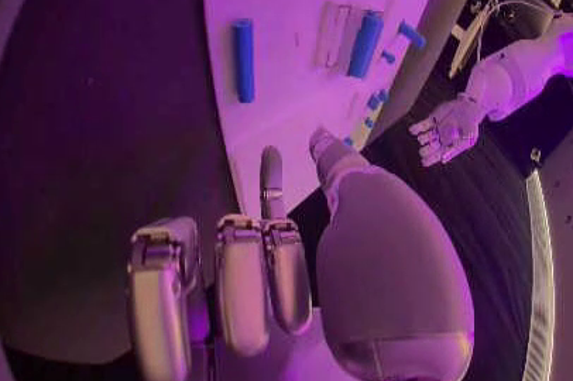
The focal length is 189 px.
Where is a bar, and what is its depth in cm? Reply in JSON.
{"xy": [243, 58], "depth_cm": 11.0}
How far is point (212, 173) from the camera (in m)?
0.181
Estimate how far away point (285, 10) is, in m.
0.121
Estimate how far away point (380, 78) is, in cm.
31.2
